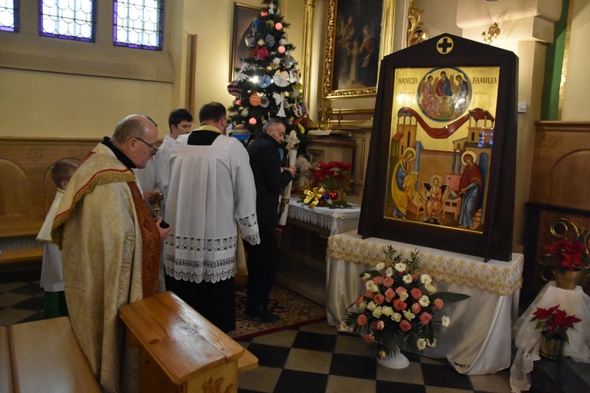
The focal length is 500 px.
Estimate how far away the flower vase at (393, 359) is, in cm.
361.7
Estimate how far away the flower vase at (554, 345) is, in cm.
346.5
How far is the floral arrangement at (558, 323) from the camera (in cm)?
342.8
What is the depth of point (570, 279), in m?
3.635
